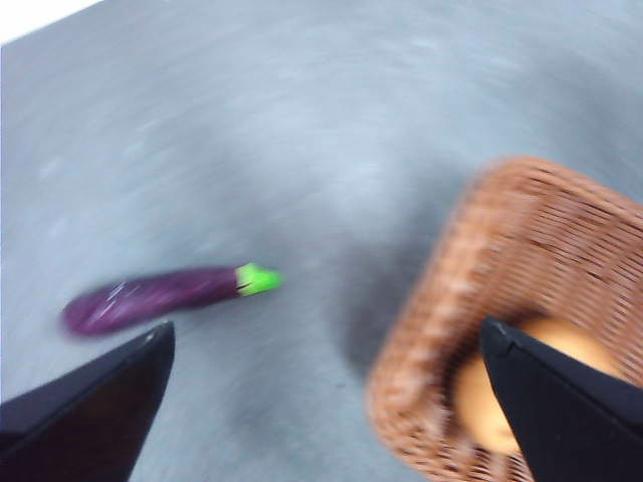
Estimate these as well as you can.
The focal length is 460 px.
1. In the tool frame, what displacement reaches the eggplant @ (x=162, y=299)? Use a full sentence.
Move the gripper 5.2 in left, 3.9 in down and 8.3 in forward.
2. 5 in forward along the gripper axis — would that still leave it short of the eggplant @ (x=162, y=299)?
Yep.
